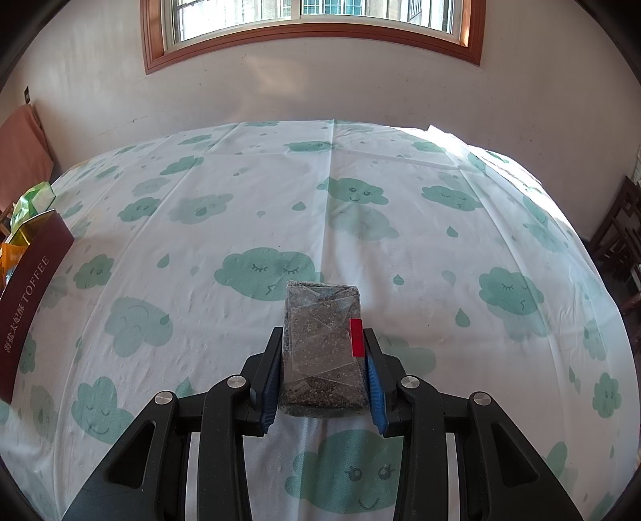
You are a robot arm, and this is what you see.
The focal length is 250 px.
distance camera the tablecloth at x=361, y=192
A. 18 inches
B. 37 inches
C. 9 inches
C
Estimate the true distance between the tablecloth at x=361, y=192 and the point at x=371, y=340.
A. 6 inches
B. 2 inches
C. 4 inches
A
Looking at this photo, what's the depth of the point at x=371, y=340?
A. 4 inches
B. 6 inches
A
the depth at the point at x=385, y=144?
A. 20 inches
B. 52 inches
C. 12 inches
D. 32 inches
C
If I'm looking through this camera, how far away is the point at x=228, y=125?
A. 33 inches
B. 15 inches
B
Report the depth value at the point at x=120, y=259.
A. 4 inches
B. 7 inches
B
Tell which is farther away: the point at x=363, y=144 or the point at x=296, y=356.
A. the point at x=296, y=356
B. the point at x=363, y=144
B
